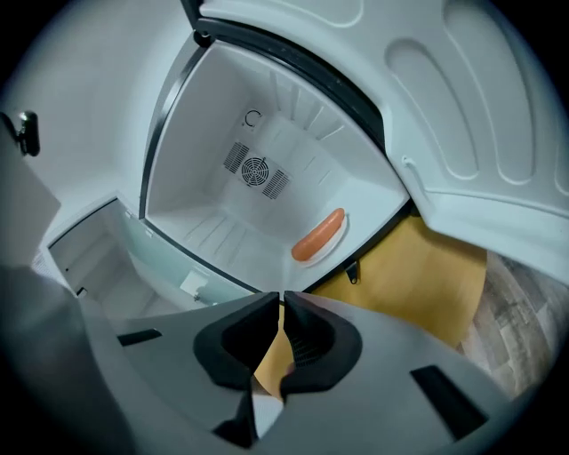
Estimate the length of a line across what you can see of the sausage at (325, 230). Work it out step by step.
Real size ≈ 16.4 cm
Endpoints: (294, 258), (344, 214)
Apparent size = √((344 − 294)² + (258 − 214)²) = 67 px
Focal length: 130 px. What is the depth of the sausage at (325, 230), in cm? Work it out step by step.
Depth = focal length × real size / apparent size = 130 × 16.4 / 67 = 31.8 cm
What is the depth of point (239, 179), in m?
0.392
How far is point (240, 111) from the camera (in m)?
0.294
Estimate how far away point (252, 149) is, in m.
0.352
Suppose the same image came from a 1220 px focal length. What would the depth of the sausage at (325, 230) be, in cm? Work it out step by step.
Depth = focal length × real size / apparent size = 1220 × 16.4 / 67 = 298.6 cm
